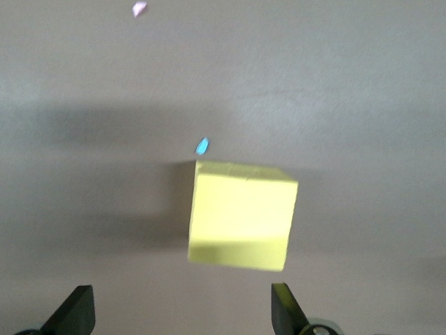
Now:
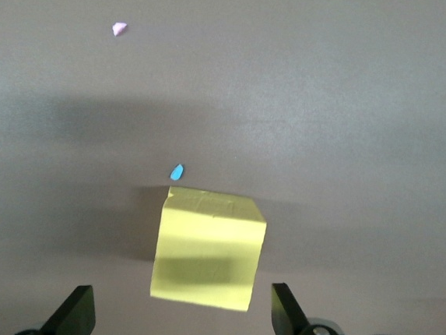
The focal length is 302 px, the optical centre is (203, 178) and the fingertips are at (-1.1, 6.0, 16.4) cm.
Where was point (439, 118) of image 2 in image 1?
out of view
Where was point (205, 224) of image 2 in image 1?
[239, 187]
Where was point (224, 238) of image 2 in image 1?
[258, 199]
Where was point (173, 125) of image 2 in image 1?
[195, 101]
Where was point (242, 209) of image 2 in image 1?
[271, 175]
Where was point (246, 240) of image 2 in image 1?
[279, 200]
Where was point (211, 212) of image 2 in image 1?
[243, 176]
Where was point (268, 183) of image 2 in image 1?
[291, 151]
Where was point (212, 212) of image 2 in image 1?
[245, 176]
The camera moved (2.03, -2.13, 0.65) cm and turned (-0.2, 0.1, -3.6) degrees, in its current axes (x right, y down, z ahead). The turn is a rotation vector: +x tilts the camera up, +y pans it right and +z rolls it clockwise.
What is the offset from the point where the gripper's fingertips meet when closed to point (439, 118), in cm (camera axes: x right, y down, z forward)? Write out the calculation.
In image 1: out of view, so can't triangulate
Depth by eye ~ 22.4 cm
Right of the camera ~ 17.7 cm
Down from the camera ~ -4.5 cm
Offset = (right, down, depth) - fingertips = (17.7, -4.5, 22.4) - (-1.1, 6.0, 16.4) = (18.8, -10.5, 6.0) cm
If I closed now, would that point be between the fingertips? no
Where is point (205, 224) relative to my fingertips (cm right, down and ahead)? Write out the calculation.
In image 1: (239, 187)
Lens distortion: small
Without the rotation = (239, 187) rotated by (0.2, -0.1, 3.6) degrees = (238, 188)
Disparity in y = 188 - 224 = -36 px
Pixels from centre = 188 - 178 = 10 px
Depth = (focal length * move down - pixels from centre * move ahead) / disparity = (302 * (-2.13) - 10 * 0.65) / (-36) = (-643.26 - 6.5) / (-36) = -649.76 / (-36) = 18.0 cm
Right of the camera = (x - centre x) * depth / focal length = (205 - 203) * 18.0 / 302 = 0.1 cm
Down from the camera = (y - centre y) * depth / focal length = (224 - 178) * 18.0 / 302 = 2.7 cm
Offset = (right, down, depth) - fingertips = (0.1, 2.7, 18.0) - (-1.1, 6.0, 16.4) = (1.2, -3.3, 1.6) cm
If I closed now, would that point be between the fingertips? no
